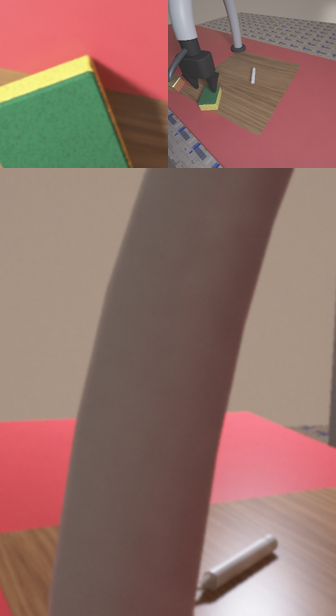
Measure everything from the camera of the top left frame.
camera range to the surface at <15, 68>: 142 mm
the surface at <149, 96> or the surface at <59, 119> nearer camera: The surface at <59, 119>
distance camera to the sponge seen at <64, 154>: 120 mm
